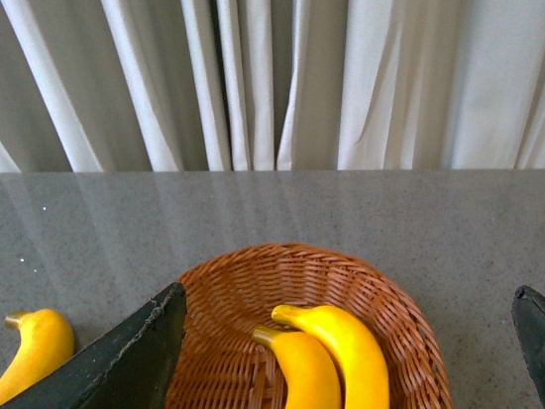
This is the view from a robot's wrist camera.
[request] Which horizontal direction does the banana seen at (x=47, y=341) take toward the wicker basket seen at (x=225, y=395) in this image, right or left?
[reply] right
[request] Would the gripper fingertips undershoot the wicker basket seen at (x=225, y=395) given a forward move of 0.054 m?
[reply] yes
